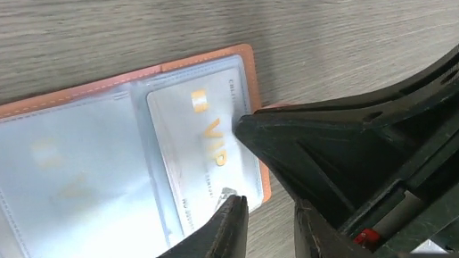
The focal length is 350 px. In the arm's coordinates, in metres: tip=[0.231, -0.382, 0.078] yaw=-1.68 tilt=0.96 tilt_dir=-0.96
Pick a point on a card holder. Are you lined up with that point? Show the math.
Card holder: pixel (110, 168)
Going straight down, the gripper lands at: (187, 172)
Offset right in the image ≈ -0.039 m
Offset up in the image ≈ 0.012 m
Image right, in the arm's axes = (cos(yaw), sin(yaw)) = (cos(-1.68), sin(-1.68)) = (-0.109, -0.994)
Image up, in the arm's axes = (-sin(yaw), cos(yaw)) = (0.994, -0.109)
Move = offset right × image right + offset up × image up = -0.039 × (-0.109, -0.994) + 0.012 × (0.994, -0.109) = (0.016, 0.037) m
Goal = tip + move = (0.231, -0.382) + (0.016, 0.037) = (0.247, -0.345) m
Length of the move = √(0.016² + 0.037²) = 0.040 m
Lined up (within 0.02 m)? 0.040 ≥ 0.02, so no
